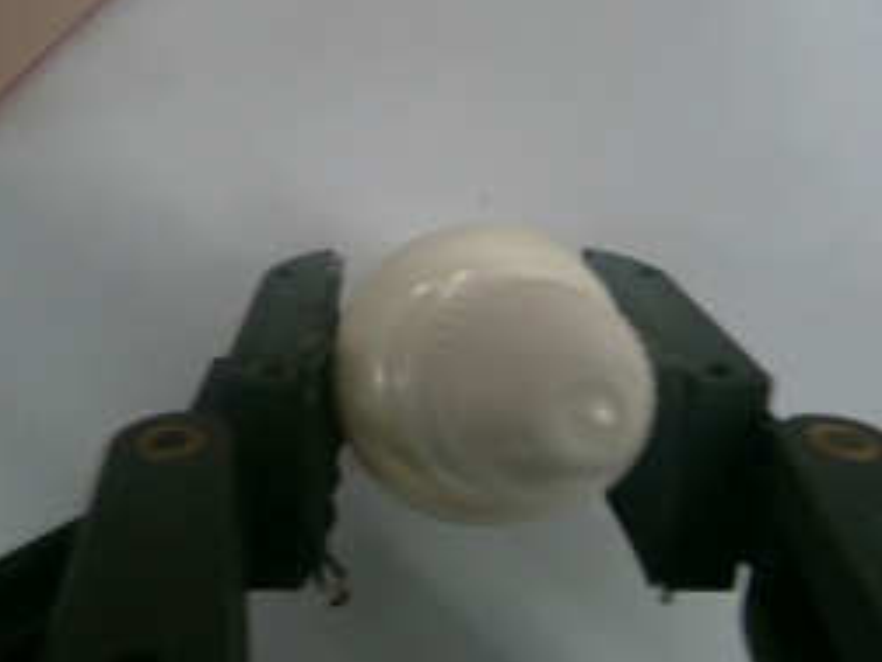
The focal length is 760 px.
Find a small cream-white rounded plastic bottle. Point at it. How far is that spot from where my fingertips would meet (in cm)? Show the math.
Where the fingertips would meet: pixel (454, 313), depth ≈ 11.2 cm
Small cream-white rounded plastic bottle: pixel (495, 373), depth ≈ 7.2 cm
Forward = object depth − fingertip depth = 7.2 − 11.2 = -4.0 cm
Right of the fingertips ≈ 0.1 cm
Down from the fingertips ≈ 0.3 cm
Total distance = √(forward² + right² + down²) = √((-4.0)² + 0.1² + 0.3²) = 4.0 cm
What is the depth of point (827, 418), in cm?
7.2
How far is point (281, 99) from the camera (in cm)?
12.8
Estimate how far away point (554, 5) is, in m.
0.131
